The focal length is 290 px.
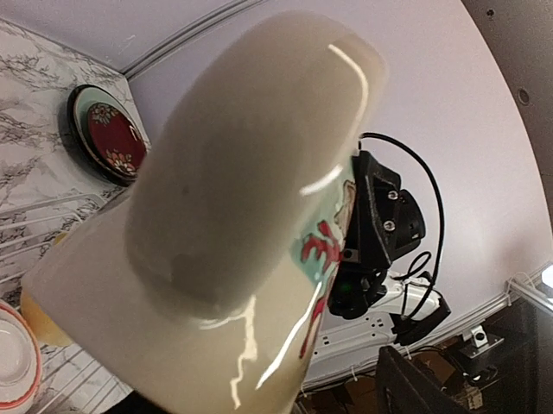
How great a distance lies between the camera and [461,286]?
0.673 metres

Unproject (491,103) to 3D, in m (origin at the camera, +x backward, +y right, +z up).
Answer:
(-0.602, 0.557, 0.292)

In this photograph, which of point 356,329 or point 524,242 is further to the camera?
point 524,242

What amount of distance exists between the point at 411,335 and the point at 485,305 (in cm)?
43.0

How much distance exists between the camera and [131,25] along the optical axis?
0.509 meters

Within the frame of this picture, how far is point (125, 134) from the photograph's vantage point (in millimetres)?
496

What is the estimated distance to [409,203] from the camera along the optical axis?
26.5 centimetres

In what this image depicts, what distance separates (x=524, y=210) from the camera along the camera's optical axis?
62.9cm

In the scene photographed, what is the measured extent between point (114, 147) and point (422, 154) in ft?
2.186

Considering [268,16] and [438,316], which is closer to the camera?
[438,316]

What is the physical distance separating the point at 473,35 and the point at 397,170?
18.33 inches

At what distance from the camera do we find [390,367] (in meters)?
0.077

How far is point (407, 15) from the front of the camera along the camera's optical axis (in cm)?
59.4

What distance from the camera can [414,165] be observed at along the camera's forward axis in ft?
2.127

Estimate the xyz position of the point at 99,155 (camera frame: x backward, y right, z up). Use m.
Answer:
(-0.393, -0.288, 0.090)

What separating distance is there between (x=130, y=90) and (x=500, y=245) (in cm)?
111.4

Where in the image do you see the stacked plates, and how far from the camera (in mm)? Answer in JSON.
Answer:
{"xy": [108, 138], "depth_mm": 445}

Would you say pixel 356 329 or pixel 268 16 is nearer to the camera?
pixel 356 329
